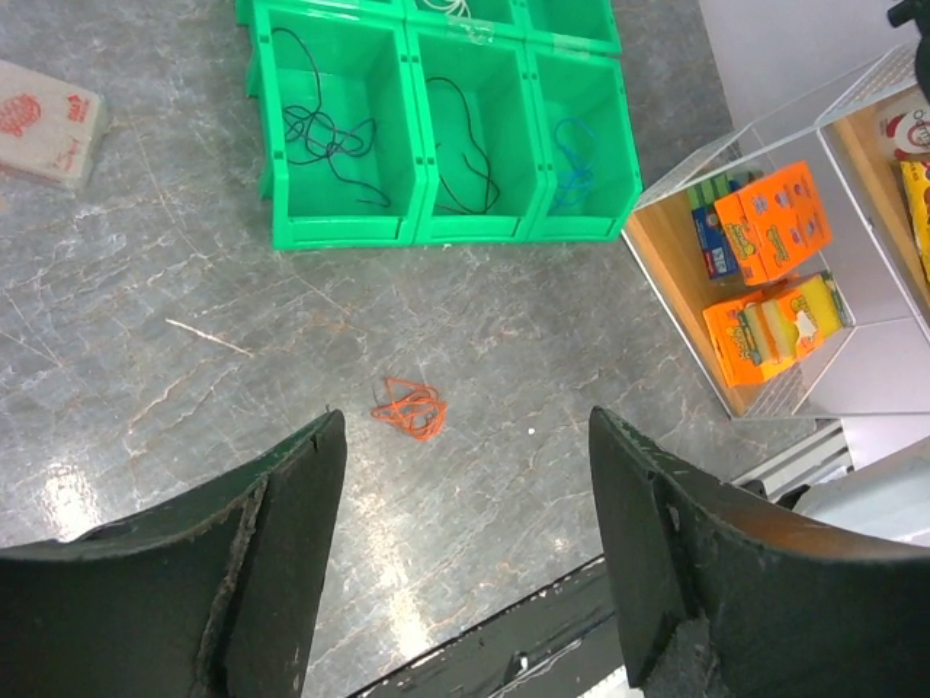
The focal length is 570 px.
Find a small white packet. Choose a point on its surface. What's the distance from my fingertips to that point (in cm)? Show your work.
Where the fingertips would meet: at (464, 425), depth ≈ 14.9 cm
Small white packet: at (47, 102), depth ≈ 39.3 cm
Forward = object depth - fingertip depth = 39.3 - 14.9 = 24.4 cm
Right of the fingertips ≈ -29.5 cm
Down from the fingertips ≈ -19.2 cm
Distance = √(forward² + right² + down²) = √(24.4² + (-29.5)² + (-19.2)²) = 42.8 cm
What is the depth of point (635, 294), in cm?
67.0
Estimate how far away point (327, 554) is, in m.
0.130
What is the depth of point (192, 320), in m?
0.445
